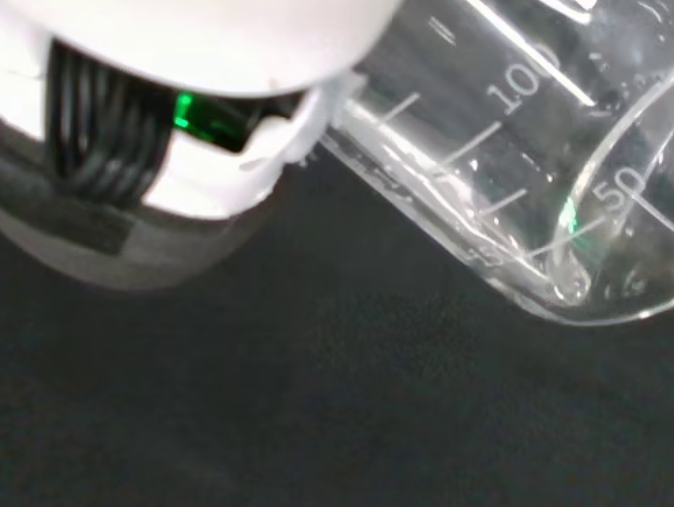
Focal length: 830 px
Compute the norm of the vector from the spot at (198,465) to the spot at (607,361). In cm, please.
12.7 centimetres
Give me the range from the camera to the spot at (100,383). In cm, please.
22.4 centimetres
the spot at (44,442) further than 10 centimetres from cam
yes
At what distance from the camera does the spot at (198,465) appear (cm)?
22.5 centimetres
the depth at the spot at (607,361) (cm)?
25.8 centimetres
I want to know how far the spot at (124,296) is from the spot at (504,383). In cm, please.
11.4 centimetres
